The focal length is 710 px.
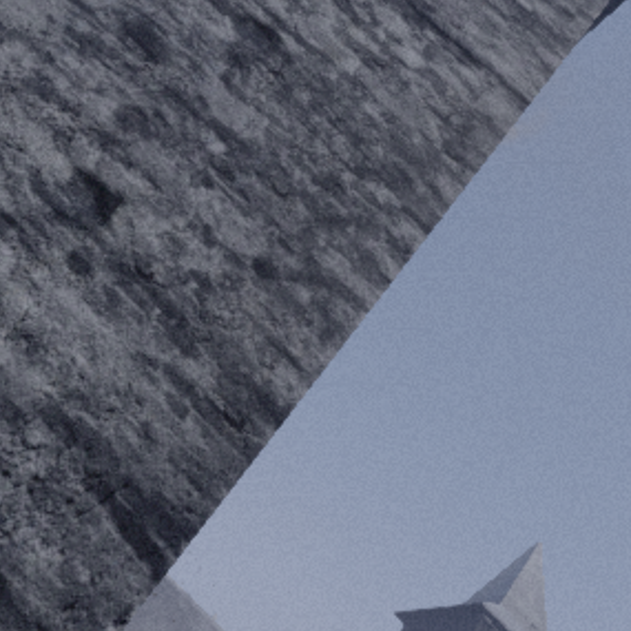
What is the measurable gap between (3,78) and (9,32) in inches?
9.7

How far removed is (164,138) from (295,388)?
1070 millimetres

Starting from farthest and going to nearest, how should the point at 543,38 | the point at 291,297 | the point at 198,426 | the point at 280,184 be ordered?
the point at 543,38 → the point at 280,184 → the point at 291,297 → the point at 198,426

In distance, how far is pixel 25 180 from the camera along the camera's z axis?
226 cm

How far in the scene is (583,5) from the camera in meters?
4.67

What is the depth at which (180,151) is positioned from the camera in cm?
265

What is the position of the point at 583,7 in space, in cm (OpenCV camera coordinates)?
(159, -191, 466)

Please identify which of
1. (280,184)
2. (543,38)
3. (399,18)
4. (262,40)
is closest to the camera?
(280,184)

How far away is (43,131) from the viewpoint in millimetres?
2378

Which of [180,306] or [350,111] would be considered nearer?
[180,306]

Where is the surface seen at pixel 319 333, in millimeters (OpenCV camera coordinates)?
(-5, 54, 2608)

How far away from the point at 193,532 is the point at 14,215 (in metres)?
1.15

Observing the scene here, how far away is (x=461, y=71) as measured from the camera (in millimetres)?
3757

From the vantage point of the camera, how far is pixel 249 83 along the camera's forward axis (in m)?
2.99

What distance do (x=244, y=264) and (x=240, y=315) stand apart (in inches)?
8.3

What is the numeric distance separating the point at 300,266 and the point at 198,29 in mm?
1194

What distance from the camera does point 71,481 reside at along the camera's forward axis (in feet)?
6.41

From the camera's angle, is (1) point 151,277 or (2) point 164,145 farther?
(2) point 164,145

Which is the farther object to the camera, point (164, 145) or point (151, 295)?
point (164, 145)

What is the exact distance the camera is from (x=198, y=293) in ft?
7.95

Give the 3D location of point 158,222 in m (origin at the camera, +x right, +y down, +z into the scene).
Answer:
(-0.57, -0.34, 2.46)

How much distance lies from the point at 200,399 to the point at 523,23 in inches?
125

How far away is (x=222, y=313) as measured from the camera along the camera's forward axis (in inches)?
96.0
